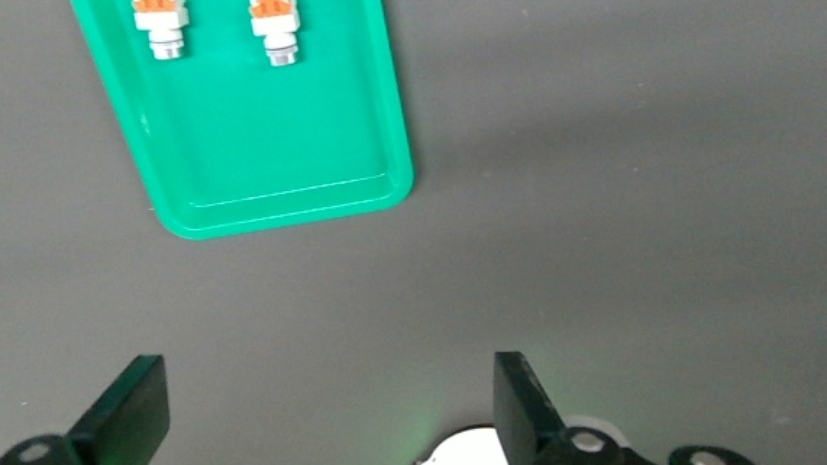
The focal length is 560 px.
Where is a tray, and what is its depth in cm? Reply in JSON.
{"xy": [291, 135], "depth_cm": 55.8}
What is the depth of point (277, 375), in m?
0.690
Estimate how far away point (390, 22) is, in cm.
51.0
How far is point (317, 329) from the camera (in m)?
0.658
